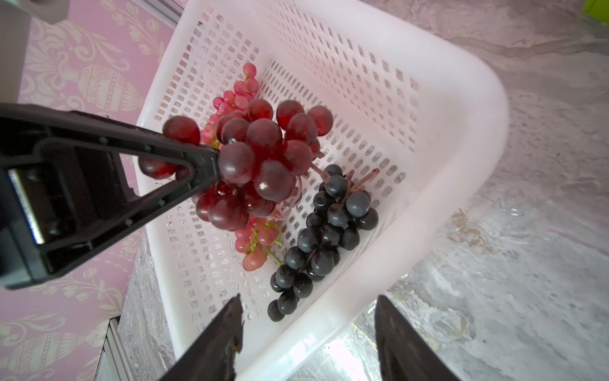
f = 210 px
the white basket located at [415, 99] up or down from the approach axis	up
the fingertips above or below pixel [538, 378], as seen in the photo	above
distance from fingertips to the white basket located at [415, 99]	12 centimetres
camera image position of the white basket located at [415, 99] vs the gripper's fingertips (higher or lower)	higher
